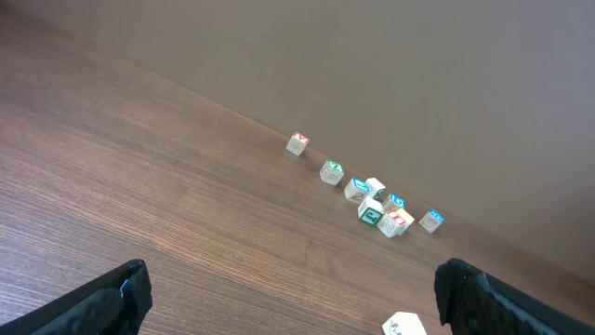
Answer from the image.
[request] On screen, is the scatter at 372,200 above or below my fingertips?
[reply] above
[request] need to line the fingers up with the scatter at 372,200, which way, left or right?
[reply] right
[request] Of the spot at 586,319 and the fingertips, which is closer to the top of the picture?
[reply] the fingertips
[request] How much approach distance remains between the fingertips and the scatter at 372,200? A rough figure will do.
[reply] 0.36 metres
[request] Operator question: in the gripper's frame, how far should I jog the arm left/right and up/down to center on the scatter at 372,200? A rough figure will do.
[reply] right 0.12 metres, down 0.20 metres
